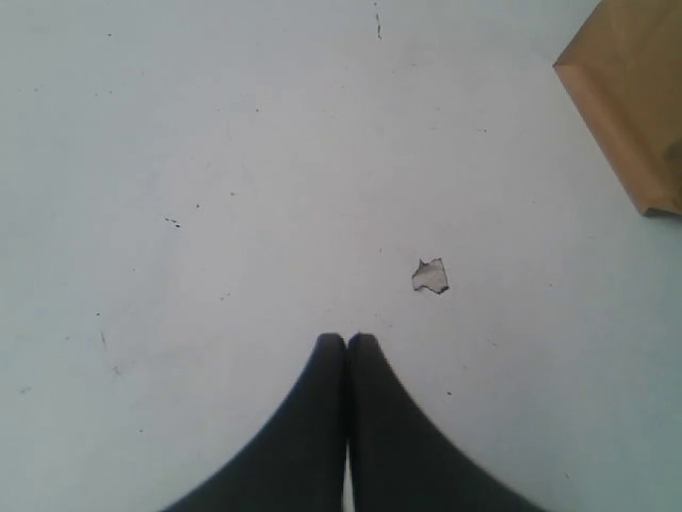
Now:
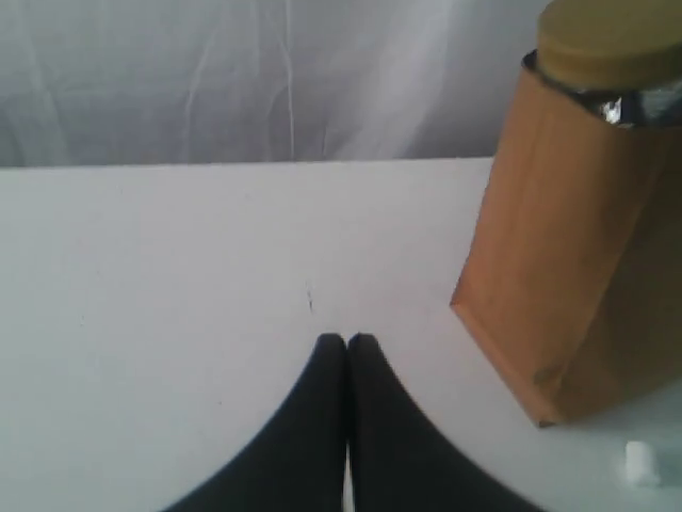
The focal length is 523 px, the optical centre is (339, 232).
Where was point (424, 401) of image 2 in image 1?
[506, 164]
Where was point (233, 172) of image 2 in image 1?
out of view
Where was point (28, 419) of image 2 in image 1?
[13, 82]
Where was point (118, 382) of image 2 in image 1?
[130, 65]
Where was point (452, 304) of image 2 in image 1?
[557, 65]
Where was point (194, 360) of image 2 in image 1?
[227, 61]
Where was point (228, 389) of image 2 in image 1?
[267, 103]
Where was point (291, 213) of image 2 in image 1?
out of view
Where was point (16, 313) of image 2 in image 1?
out of view
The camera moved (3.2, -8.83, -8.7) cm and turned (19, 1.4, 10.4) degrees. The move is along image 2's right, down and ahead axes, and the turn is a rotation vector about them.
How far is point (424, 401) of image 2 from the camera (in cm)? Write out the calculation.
In image 1: (506, 164)
Lens distortion: small
With the camera's turn undone = (506, 164) rotated by (-19, -1.4, -10.4) degrees = (493, 310)
Disparity in y = 310 − 401 = -91 px
Pixels from centre = 310 − 232 = 78 px
Depth = (focal length × move down − pixels from centre × move ahead) / disparity = (523 × (-8.83) − 78 × (-8.7)) / (-91) = (-4618.09 − (-678.6)) / (-91) = -3939.49 / (-91) = 43.3 cm
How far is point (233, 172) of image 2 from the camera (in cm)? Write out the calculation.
In image 1: out of view, so can't triangulate
Depth ≈ 69.9 cm
